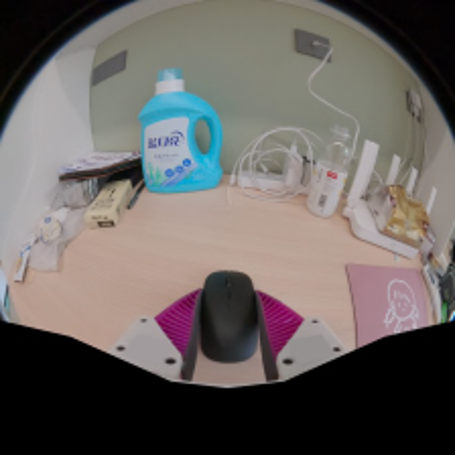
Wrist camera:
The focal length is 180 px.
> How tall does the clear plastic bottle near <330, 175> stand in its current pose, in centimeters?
It stands 17.3 cm high.
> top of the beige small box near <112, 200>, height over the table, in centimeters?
Its top is 3.2 cm up.
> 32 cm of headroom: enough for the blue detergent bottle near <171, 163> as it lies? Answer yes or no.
yes
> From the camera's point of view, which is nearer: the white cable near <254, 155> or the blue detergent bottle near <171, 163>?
That's the blue detergent bottle.
